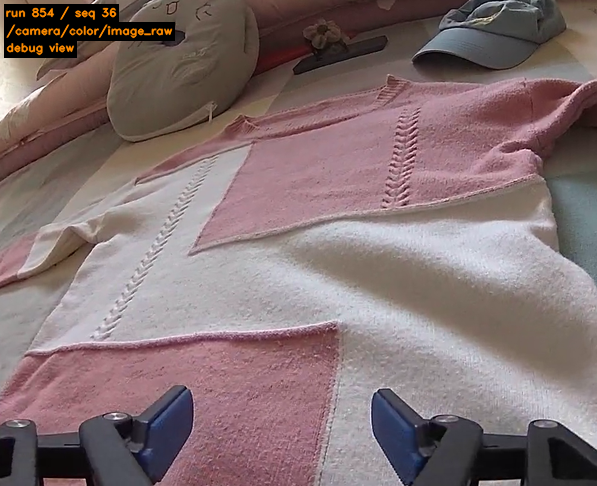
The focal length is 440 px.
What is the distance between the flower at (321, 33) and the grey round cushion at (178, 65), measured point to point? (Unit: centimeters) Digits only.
24.5
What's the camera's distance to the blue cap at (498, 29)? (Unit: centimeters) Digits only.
48.7
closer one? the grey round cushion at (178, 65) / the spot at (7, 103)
grey round cushion at (178, 65)
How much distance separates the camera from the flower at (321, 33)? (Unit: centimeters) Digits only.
69.1
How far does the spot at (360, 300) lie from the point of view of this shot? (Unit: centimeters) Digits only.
25.6
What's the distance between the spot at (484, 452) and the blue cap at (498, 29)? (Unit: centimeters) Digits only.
55.9
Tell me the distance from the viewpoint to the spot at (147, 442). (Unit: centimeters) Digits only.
9.2
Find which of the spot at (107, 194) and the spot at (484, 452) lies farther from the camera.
spot at (107, 194)
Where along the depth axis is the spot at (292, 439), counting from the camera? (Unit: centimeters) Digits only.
20.0
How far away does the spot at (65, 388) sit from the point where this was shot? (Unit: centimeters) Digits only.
29.3
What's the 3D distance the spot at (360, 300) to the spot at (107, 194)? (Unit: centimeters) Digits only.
46.9
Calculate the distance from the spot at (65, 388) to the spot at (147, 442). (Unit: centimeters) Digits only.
25.2
